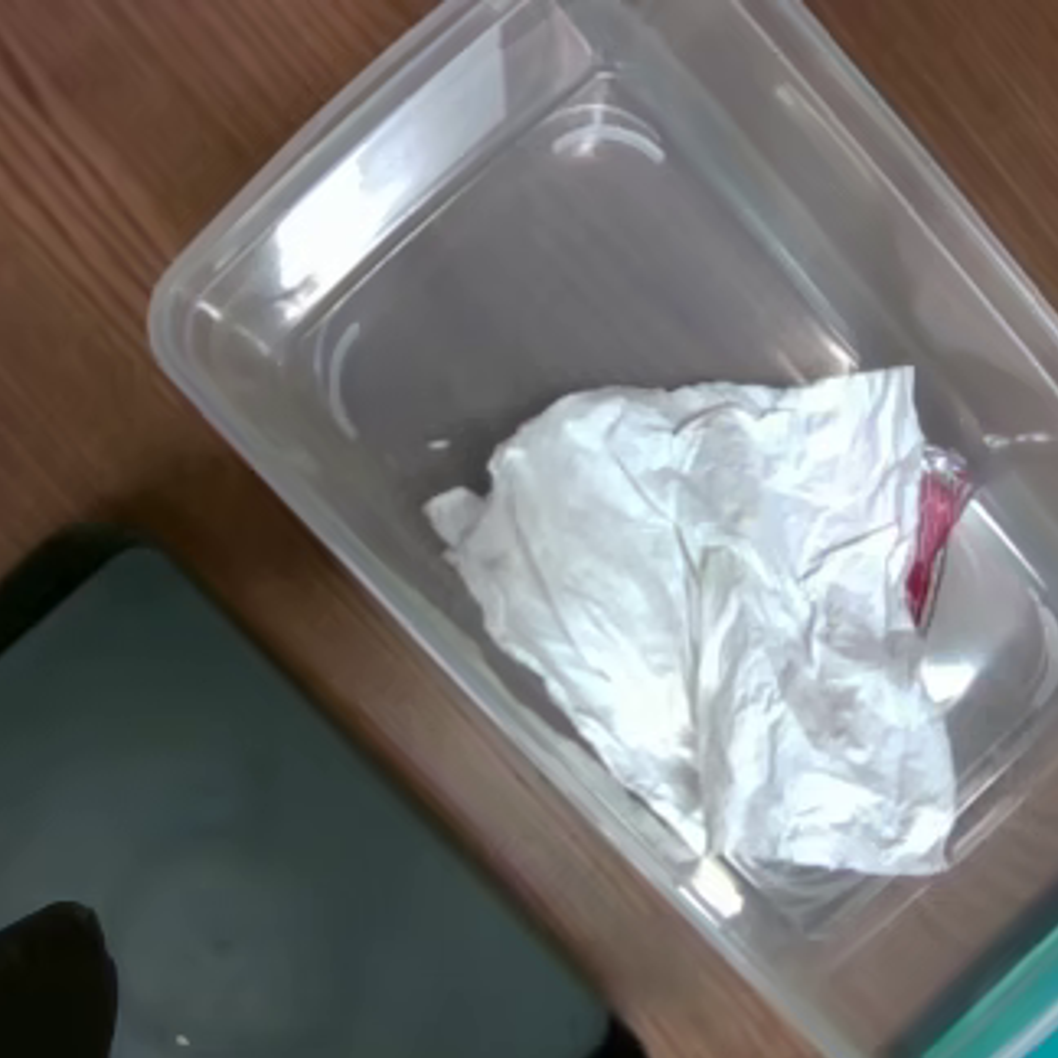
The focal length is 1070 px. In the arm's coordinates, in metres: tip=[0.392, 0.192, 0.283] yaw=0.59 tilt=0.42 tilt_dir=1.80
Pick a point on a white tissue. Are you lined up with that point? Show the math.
White tissue: at (680, 543)
Spot straight below the gripper: (498, 651)
Offset right in the picture: about 0.057 m
Offset up in the picture: about 0.034 m
Picture right, in the arm's axes = (cos(yaw), sin(yaw)) = (cos(0.59), sin(0.59)) = (0.831, 0.556)
Picture up, in the arm's axes = (-sin(yaw), cos(yaw)) = (-0.556, 0.831)
Move = offset right * picture right + offset up * picture up = 0.057 * (0.831, 0.556) + 0.034 * (-0.556, 0.831) = (0.028, 0.060) m
Goal = tip + move = (0.392, 0.192) + (0.028, 0.060) = (0.420, 0.252) m
Length of the move = sqrt(0.028^2 + 0.060^2) = 0.066 m
Lined up (within 0.02 m)? 0.066 >= 0.02, so no
